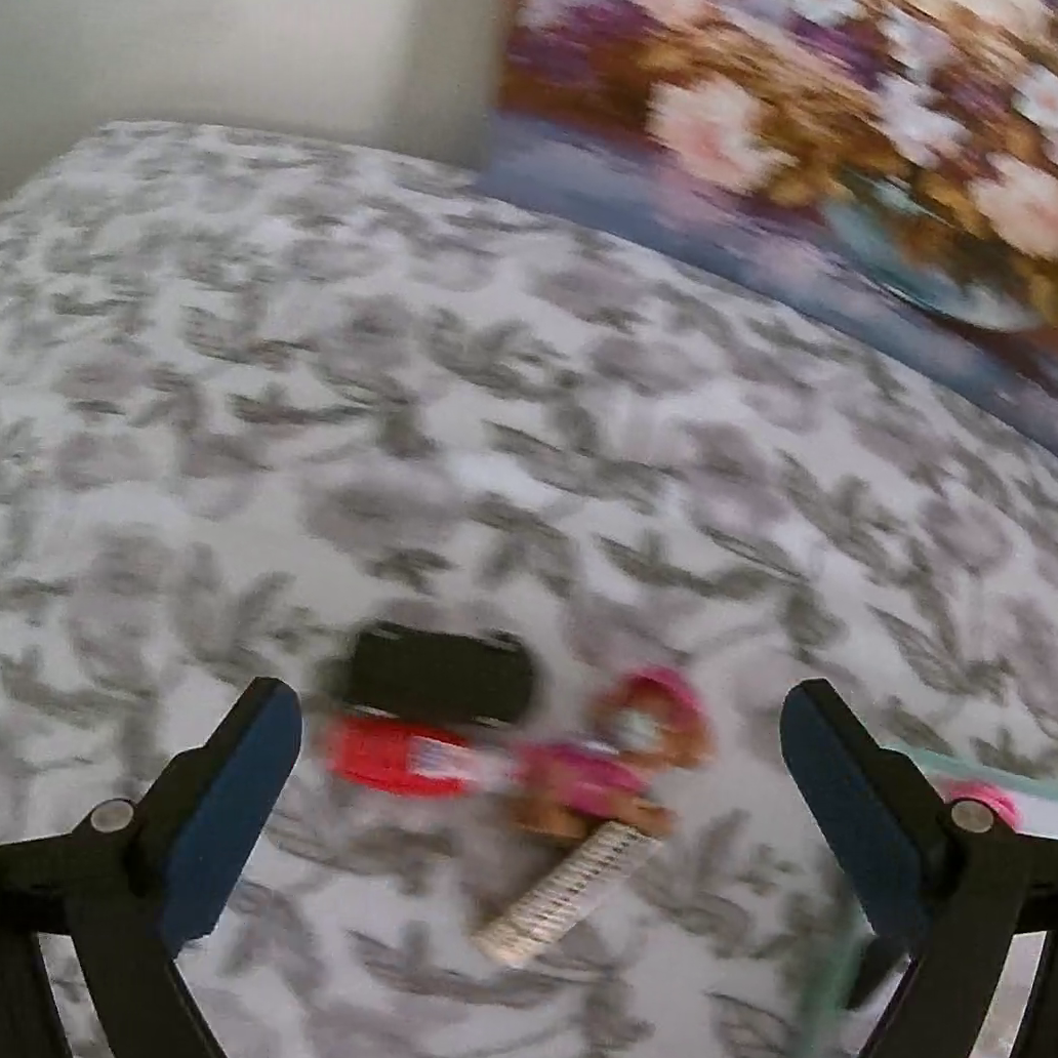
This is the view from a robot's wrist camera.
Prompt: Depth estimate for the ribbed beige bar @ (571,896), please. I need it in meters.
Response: 0.190 meters

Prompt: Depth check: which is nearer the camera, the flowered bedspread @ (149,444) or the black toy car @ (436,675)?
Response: the black toy car

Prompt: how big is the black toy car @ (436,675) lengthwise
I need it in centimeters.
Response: 7.3 centimeters

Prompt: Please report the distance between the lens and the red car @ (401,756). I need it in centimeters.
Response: 21.2 centimeters

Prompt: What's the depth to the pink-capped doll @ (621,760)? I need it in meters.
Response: 0.207 meters

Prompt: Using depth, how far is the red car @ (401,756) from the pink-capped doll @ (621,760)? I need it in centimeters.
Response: 7.9 centimeters

